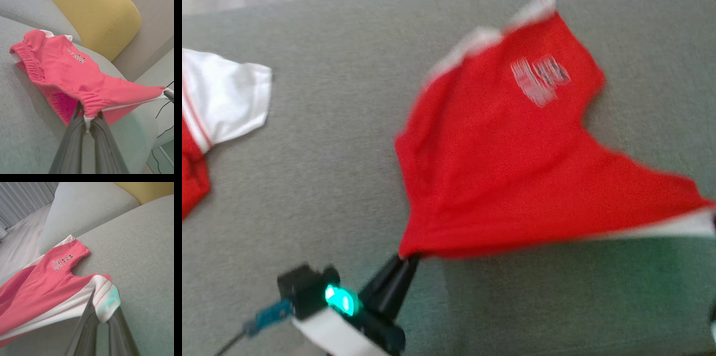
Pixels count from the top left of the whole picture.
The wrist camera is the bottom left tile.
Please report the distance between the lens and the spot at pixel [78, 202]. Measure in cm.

75.0 cm

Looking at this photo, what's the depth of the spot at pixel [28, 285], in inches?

12.6 in

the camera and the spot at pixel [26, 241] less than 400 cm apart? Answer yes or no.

Yes

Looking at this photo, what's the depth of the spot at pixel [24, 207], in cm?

353.0 cm

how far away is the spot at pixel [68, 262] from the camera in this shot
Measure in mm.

309 mm

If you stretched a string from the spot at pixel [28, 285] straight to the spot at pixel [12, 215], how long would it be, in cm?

408.3 cm

